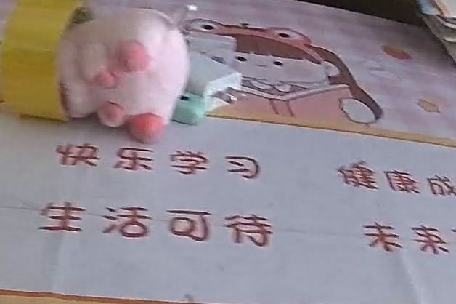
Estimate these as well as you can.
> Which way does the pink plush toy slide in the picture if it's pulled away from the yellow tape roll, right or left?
right
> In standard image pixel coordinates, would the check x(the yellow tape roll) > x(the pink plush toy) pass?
no
